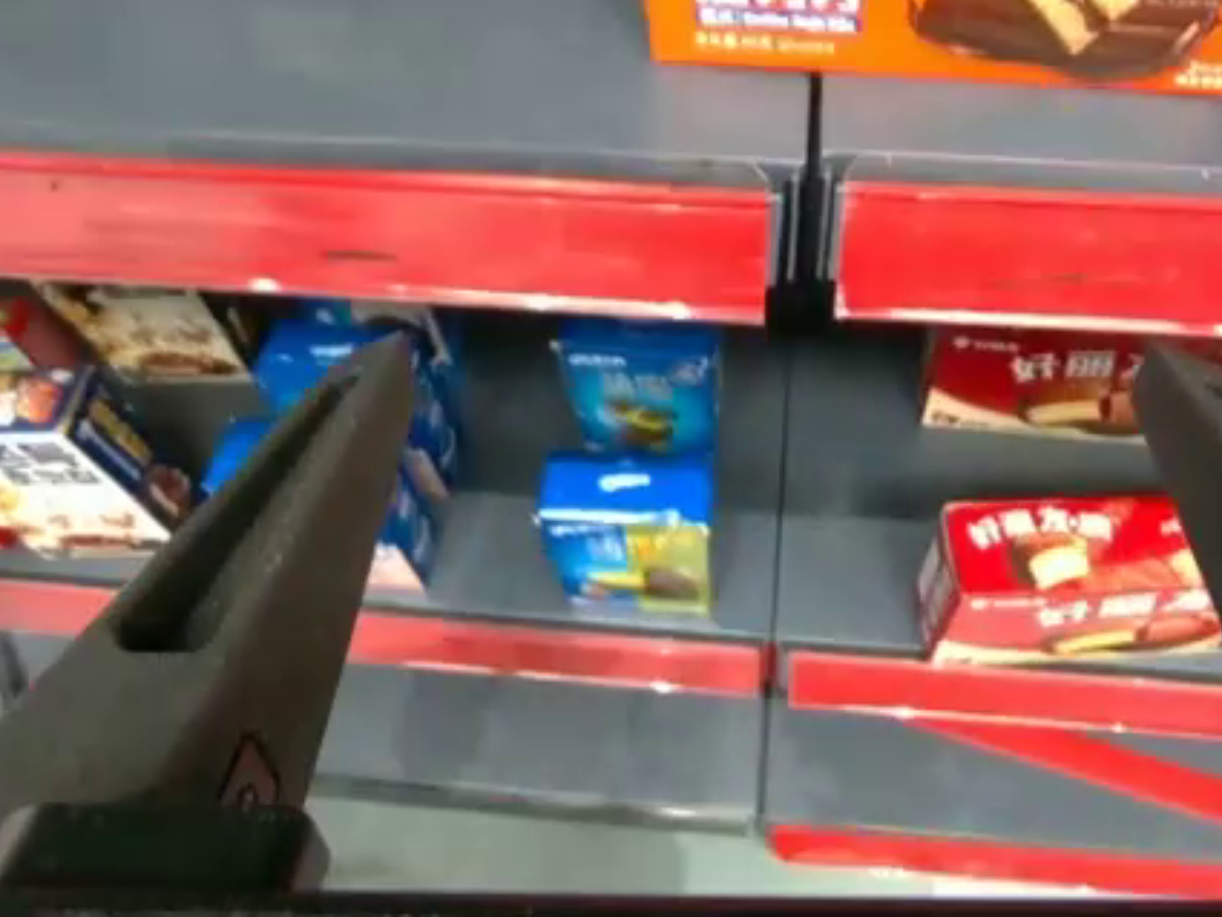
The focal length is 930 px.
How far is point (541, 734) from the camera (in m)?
0.868
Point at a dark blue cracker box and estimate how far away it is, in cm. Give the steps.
Pixel: (625, 504)
Endpoints: (541, 531), (708, 536)
Span in pixels = √((708 - 541)² + (536 - 531)²) = 167 px
Physical span ≈ 9.8 cm
Distance = focal length × physical span / span in pixels = 930 × 9.8 / 167 = 54.6 cm
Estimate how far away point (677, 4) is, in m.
0.292
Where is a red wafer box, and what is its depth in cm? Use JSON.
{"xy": [1059, 576], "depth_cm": 53.1}
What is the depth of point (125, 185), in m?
0.295
